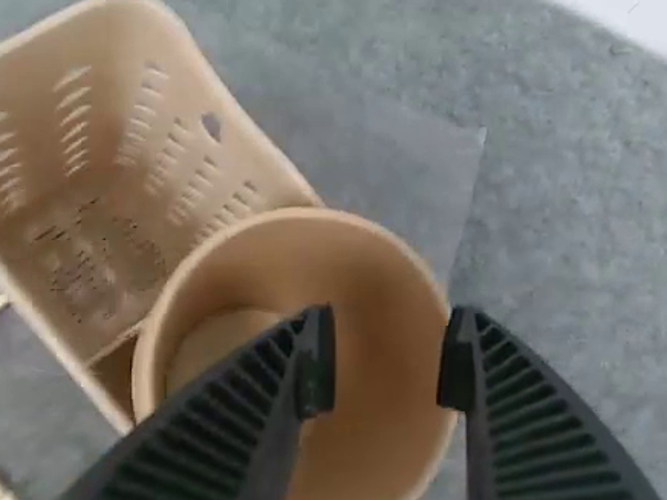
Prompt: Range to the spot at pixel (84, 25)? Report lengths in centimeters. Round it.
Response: 18 cm

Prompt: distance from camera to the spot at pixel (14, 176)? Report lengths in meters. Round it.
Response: 0.26 m

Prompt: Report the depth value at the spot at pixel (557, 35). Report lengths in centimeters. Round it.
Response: 45 cm

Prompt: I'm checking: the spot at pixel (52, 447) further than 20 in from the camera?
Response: no

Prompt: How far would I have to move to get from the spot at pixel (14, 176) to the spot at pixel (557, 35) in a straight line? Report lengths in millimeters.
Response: 344 mm

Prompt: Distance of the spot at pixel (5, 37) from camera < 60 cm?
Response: yes

